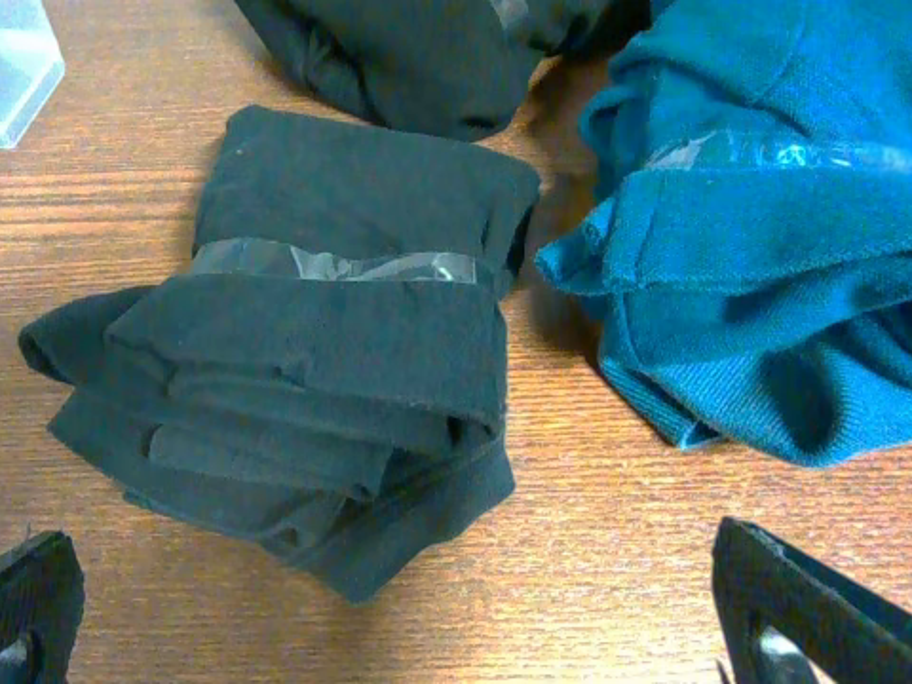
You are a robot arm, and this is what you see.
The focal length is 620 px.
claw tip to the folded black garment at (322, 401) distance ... 0.07 m
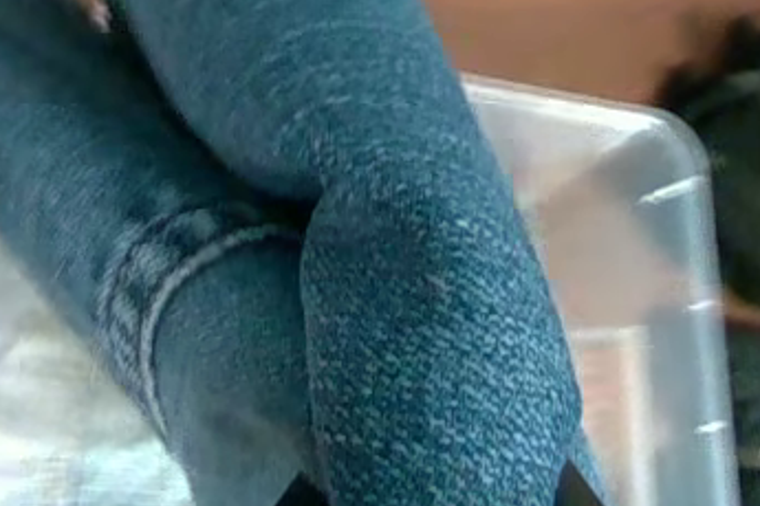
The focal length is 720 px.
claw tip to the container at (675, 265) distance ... 0.25 m
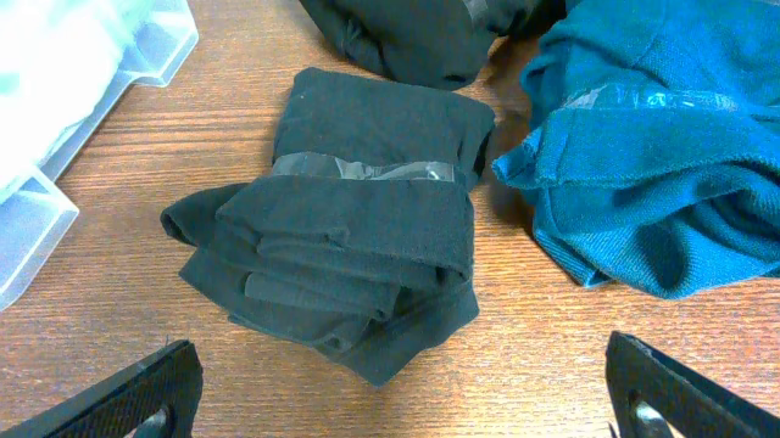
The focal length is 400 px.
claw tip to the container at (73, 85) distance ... 0.24 m
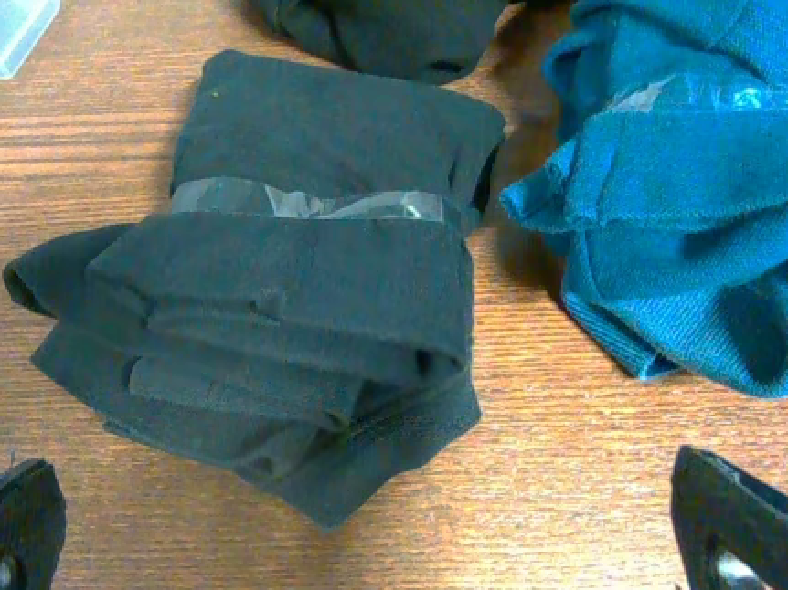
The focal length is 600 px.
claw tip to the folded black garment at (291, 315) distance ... 0.07 m
